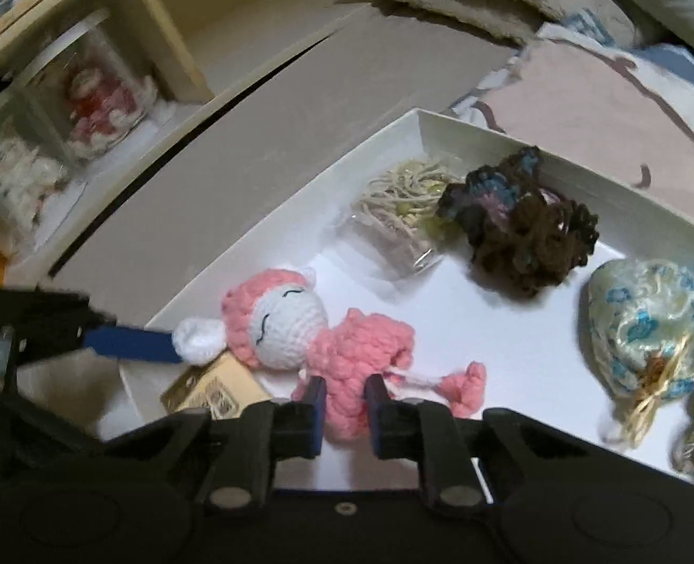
Estimate the distance from the camera to point (150, 216). Roughly is fine.
=> 41 centimeters.
camera to point (666, 261) distance pls
Roughly is fine.
=> 18 centimeters.
Which is farther out, point (513, 425) or point (656, 190)?
=> Point (656, 190).
